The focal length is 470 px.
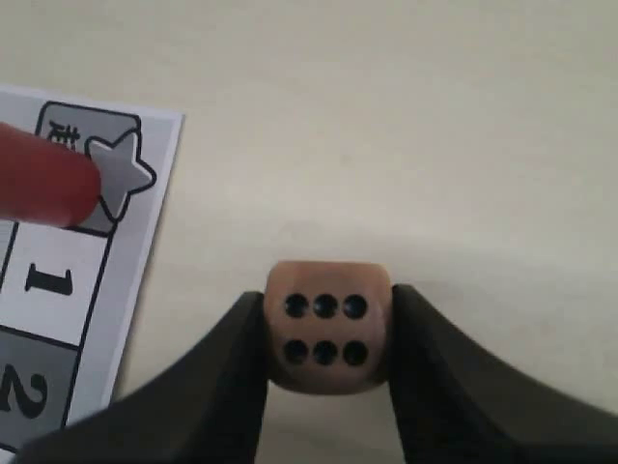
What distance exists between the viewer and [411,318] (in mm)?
97

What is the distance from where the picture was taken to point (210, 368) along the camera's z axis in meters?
0.08

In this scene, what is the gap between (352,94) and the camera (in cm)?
19.4

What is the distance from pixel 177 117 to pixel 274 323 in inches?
5.13

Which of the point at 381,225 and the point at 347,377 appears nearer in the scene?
the point at 347,377

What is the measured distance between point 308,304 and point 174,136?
0.13 metres

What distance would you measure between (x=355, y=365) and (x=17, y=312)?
170 millimetres

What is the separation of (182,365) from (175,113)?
147mm

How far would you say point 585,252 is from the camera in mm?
171

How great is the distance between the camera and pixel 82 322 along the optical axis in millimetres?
200

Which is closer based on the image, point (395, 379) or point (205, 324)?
point (395, 379)

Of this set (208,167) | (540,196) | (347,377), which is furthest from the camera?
(208,167)

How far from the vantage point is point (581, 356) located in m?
0.17

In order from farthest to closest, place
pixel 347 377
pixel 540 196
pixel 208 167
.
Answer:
1. pixel 208 167
2. pixel 540 196
3. pixel 347 377

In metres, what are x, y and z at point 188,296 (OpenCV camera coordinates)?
(-0.048, 0.034, 0.194)

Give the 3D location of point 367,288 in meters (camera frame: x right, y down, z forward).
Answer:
(0.013, 0.017, 0.105)

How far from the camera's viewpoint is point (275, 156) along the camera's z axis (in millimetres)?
196

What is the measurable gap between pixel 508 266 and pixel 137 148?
158 millimetres

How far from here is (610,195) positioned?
17.3 centimetres

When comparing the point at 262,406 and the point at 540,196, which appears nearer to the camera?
the point at 262,406

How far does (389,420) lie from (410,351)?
0.09 m

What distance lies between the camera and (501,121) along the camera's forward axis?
0.600ft

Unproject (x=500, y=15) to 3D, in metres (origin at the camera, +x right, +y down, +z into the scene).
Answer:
(0.076, -0.077, 0.189)
